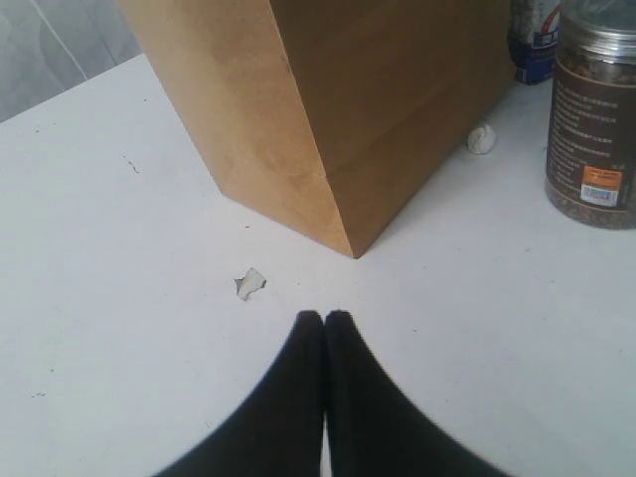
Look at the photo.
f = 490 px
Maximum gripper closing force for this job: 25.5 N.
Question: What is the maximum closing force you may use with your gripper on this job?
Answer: The maximum gripper closing force for this job is 25.5 N.

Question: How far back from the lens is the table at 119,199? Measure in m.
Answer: 0.436 m

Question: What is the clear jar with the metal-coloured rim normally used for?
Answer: It is normally used to store things such as food.

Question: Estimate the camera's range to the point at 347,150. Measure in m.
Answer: 0.263 m

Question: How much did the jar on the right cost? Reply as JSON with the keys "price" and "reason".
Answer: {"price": null, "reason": "The cost of the jar can't be told from this photo."}

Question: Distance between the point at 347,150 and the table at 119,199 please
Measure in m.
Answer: 0.258 m

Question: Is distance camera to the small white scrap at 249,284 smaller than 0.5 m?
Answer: Yes

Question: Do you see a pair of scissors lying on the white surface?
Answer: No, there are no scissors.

